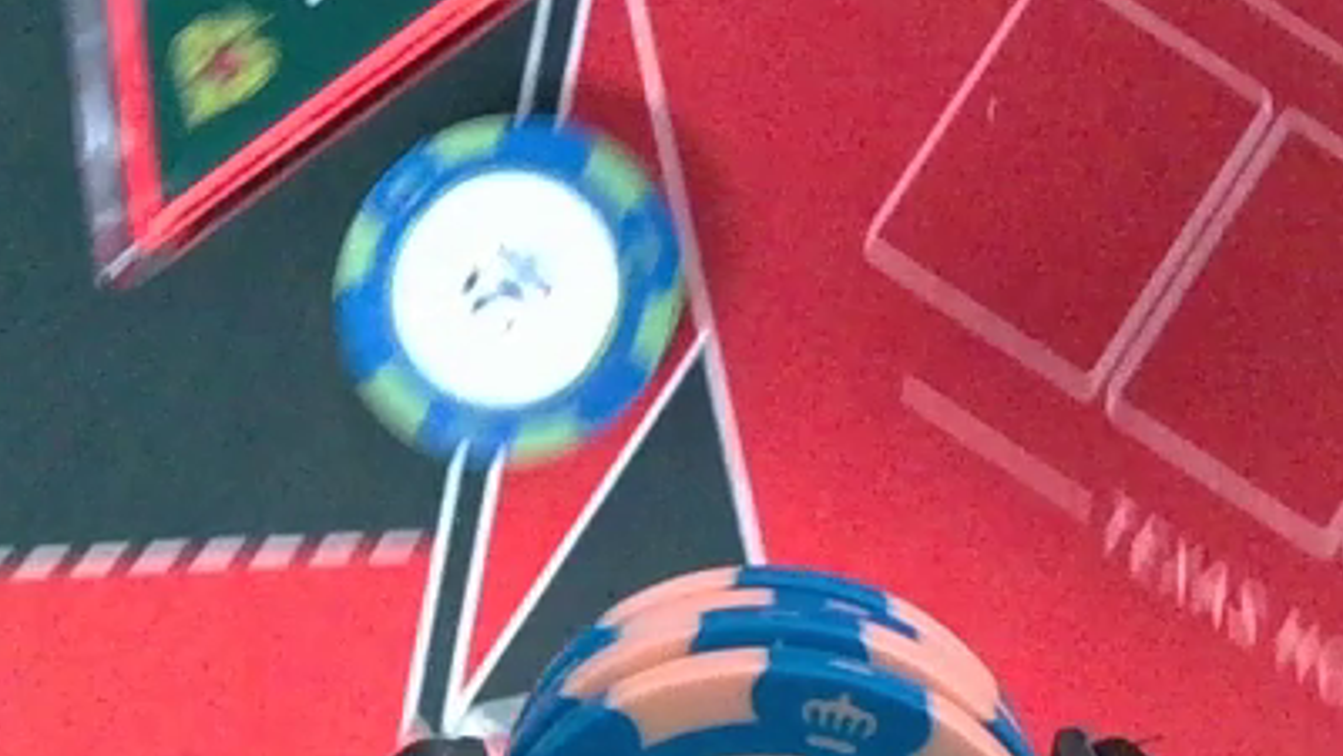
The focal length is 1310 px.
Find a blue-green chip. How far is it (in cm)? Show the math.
Pixel: (508, 287)
Edge pixels: (334, 285), (679, 285)
Span in the image = 679 − 334 = 345 px
Physical span ≈ 4.1 cm
Depth = focal length × physical span / span in the image = 1310 × 4.1 / 345 = 15.6 cm
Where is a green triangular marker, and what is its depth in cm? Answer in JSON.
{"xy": [233, 8], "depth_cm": 16.6}
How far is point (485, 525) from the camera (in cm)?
16.8
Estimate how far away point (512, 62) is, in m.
0.169
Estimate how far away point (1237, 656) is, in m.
0.168
